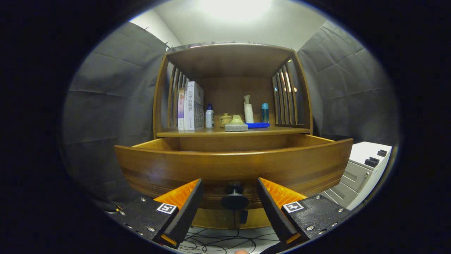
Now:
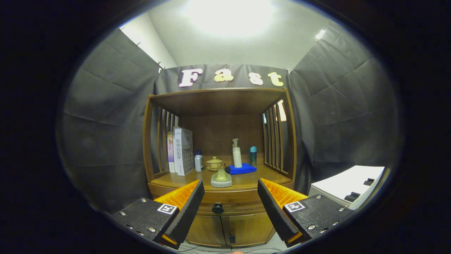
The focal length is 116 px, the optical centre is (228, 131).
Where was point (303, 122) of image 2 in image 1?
[311, 96]
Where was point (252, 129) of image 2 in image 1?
[263, 92]
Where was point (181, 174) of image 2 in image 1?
[191, 128]
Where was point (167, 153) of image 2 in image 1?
[178, 109]
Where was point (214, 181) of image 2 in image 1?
[229, 124]
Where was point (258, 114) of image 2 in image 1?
[268, 78]
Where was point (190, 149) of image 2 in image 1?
[201, 105]
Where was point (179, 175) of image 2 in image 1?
[188, 130]
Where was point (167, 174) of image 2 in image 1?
[175, 130]
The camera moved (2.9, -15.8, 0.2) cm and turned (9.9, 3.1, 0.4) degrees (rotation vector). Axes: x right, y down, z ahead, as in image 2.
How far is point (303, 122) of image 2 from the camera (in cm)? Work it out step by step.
Match in image 1: (311, 96)
Lens distortion: too large to triangulate
Depth ≈ 106.8 cm
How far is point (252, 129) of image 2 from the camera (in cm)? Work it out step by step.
Match in image 1: (263, 92)
Lens distortion: too large to triangulate
Depth ≈ 71.8 cm
